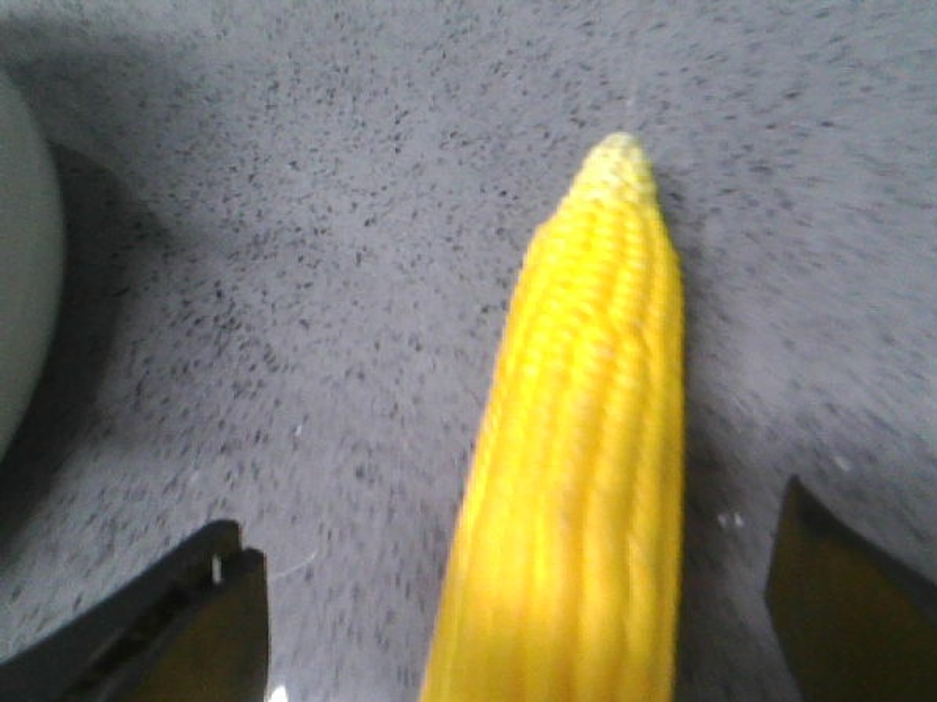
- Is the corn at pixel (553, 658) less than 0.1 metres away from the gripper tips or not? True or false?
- True.
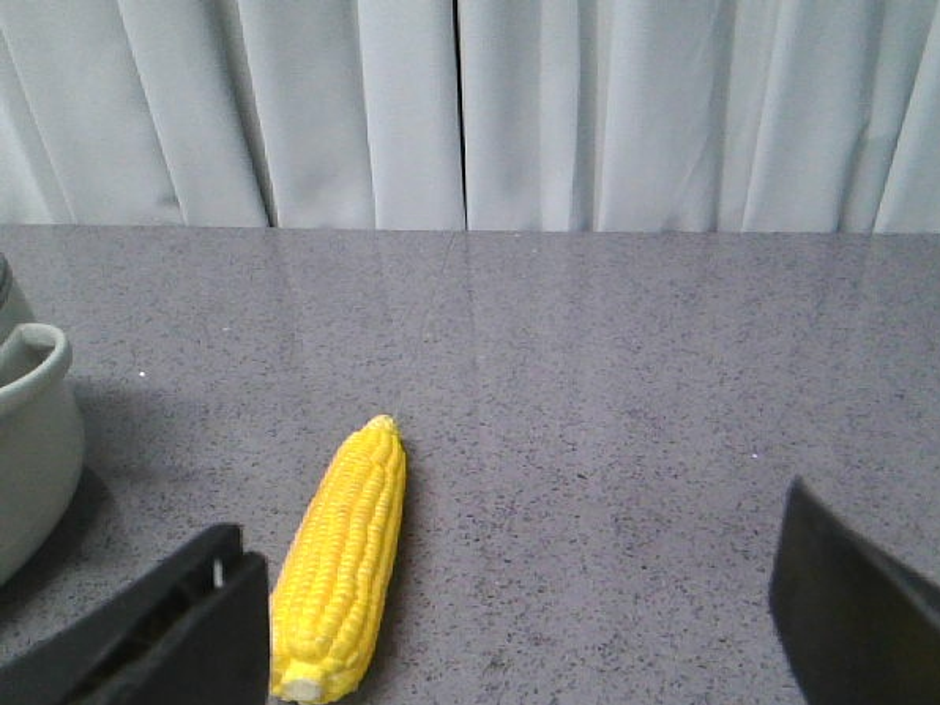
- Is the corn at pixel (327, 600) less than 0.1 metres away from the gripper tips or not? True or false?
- False.
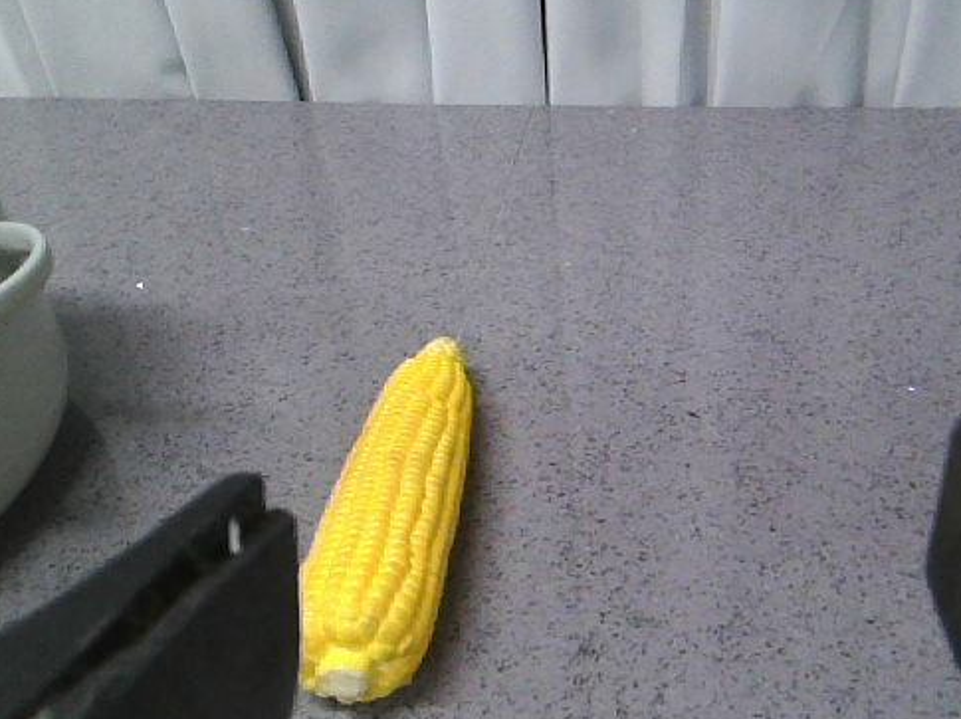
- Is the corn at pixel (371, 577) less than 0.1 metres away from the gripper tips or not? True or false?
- False.
